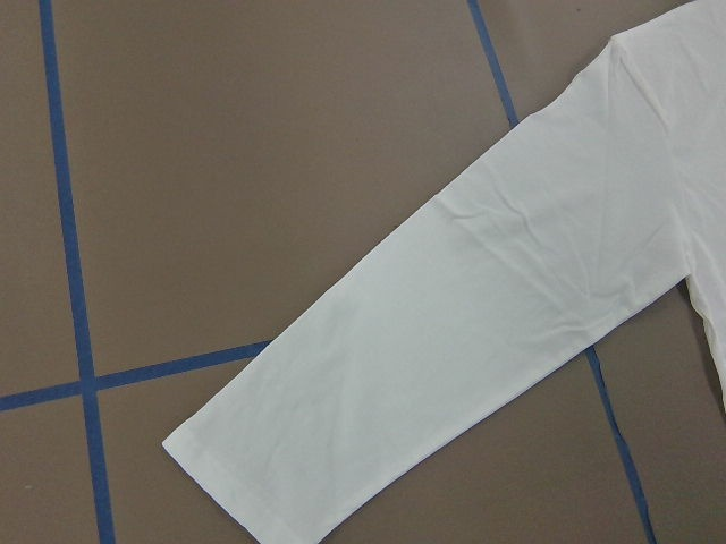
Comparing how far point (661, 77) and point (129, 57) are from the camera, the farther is point (661, 77).
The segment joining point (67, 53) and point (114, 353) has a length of 0.26 meters.
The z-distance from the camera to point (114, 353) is 0.39 meters.
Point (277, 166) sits 0.46 meters from the camera.
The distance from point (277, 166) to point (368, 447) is 0.24 meters.
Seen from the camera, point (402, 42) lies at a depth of 0.51 meters.
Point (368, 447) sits 0.40 meters from the camera.
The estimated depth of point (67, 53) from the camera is 0.45 meters.
